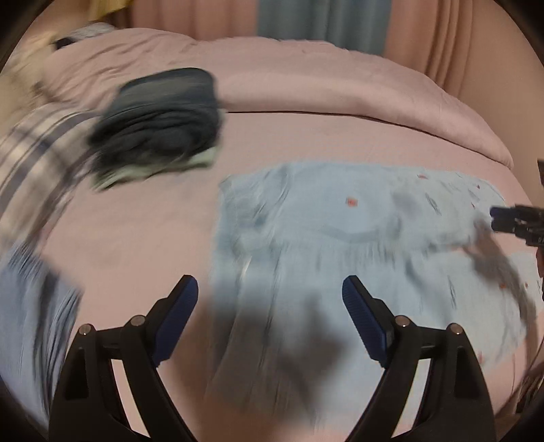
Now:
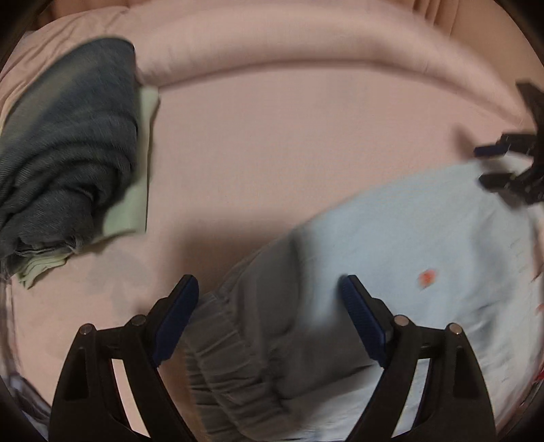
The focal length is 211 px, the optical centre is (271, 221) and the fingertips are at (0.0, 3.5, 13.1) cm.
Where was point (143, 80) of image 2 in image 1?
[220, 104]
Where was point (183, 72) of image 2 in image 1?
[246, 106]
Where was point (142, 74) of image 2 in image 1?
[219, 100]
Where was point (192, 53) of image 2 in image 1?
[251, 96]
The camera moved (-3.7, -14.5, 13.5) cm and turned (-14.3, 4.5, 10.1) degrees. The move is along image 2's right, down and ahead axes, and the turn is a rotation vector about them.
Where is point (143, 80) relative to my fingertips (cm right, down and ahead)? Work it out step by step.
Same point in image 1: (220, 104)
Lens distortion: too large to triangulate
Estimated depth ~ 16.3 cm
Right of the camera ~ -14.3 cm
Down from the camera ~ -15.8 cm
Offset = (right, down, depth) - fingertips = (-14.3, -15.8, 16.3) - (0.0, 3.5, 13.1) = (-14.3, -19.3, 3.2) cm
Between the fingers? no
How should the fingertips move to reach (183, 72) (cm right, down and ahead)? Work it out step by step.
Same point in image 1: (246, 106)
Lens distortion: too large to triangulate
Estimated depth ~ 18.7 cm
Right of the camera ~ -10.5 cm
Down from the camera ~ -17.7 cm
Offset = (right, down, depth) - fingertips = (-10.5, -17.7, 18.7) - (0.0, 3.5, 13.1) = (-10.5, -21.2, 5.6) cm
Between the fingers? no
